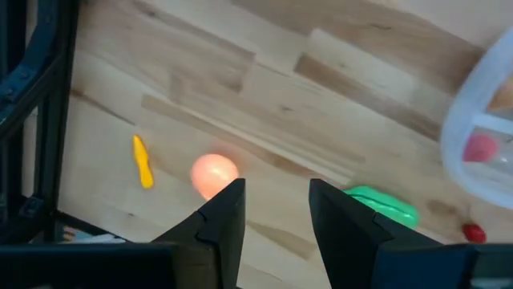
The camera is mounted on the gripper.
Along the gripper's pointing direction, the red cherry @ (474, 233) lies ahead of the fingertips by 145 mm.
The end effector points straight at the red cherry @ (474, 233) after shifting 235 mm to the right and 136 mm down.
The left-right offset of the orange ball with respect to the end effector is 57 mm to the left.
Only counting the approach direction, the orange ball is forward of the fingertip plane by 150 mm.
